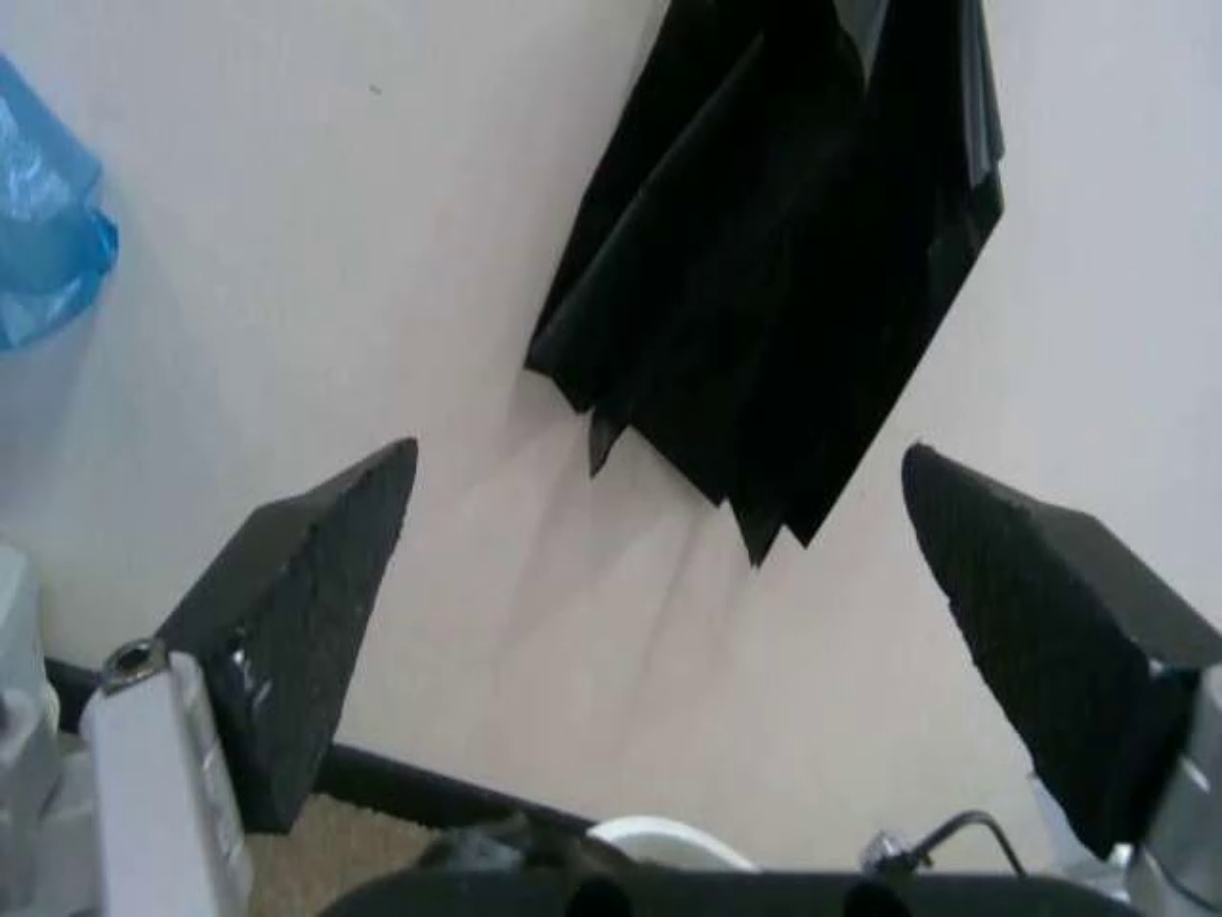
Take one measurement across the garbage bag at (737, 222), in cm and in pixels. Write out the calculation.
True span ≈ 28.6 cm
Endpoints: (602, 161), (942, 316)
Span in the image = √((942 - 602)² + (316 - 161)²) = 374 px
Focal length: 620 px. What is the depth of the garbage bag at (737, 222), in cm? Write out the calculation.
Depth = focal length × true span / span in the image = 620 × 28.6 / 374 = 47.4 cm
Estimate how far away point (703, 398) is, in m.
0.539
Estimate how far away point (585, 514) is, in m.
0.590
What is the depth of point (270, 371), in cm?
51.1
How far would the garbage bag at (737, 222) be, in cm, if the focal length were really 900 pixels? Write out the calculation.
Depth = focal length × true span / span in the image = 900 × 28.6 / 374 = 68.8 cm
